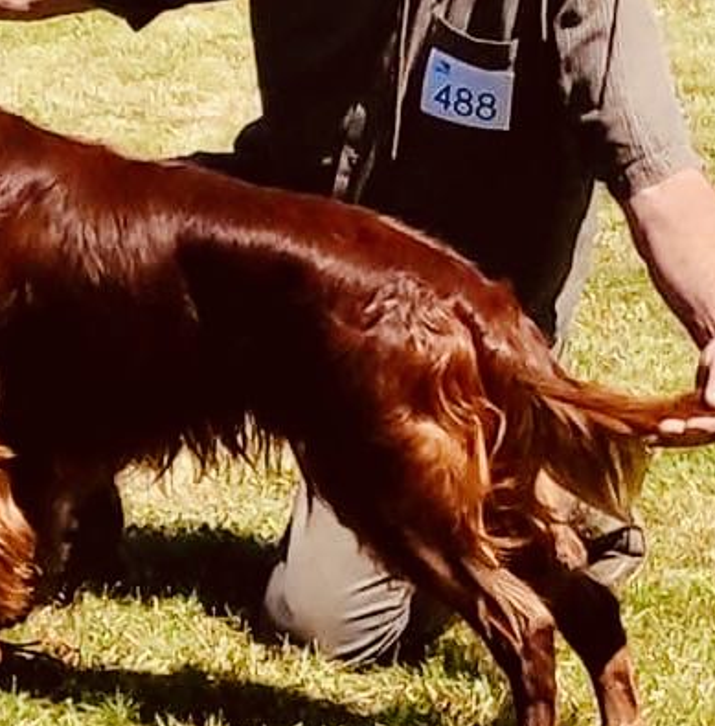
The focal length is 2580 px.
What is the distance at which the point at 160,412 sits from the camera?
11.6ft

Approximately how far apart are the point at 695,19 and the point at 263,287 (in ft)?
17.8

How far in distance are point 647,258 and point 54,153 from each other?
0.83m

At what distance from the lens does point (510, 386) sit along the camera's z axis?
3.43m

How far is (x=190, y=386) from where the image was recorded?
3501mm

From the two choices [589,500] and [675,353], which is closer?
[589,500]

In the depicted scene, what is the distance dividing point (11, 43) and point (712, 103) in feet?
7.19

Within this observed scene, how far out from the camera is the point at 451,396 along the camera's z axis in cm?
340

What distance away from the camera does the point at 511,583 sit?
355cm

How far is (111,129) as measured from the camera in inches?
282

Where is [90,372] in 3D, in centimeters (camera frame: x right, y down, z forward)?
(-36, 1, 353)

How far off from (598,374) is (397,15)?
5.84 feet

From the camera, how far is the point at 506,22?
3677 mm

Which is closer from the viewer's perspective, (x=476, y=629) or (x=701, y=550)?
(x=476, y=629)

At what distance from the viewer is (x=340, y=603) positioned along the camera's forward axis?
406 cm

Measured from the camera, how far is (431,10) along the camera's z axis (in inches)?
147

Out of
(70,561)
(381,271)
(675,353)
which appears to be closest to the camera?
(381,271)

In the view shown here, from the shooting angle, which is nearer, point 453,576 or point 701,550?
point 453,576

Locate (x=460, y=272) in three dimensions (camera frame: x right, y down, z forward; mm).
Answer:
(136, -120, 3438)

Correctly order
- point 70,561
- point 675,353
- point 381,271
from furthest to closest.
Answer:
1. point 675,353
2. point 70,561
3. point 381,271

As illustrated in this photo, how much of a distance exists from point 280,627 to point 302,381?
0.82 meters

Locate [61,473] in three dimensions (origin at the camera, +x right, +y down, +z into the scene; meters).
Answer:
(-0.42, 0.16, 3.67)

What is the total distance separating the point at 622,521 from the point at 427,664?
0.49 m
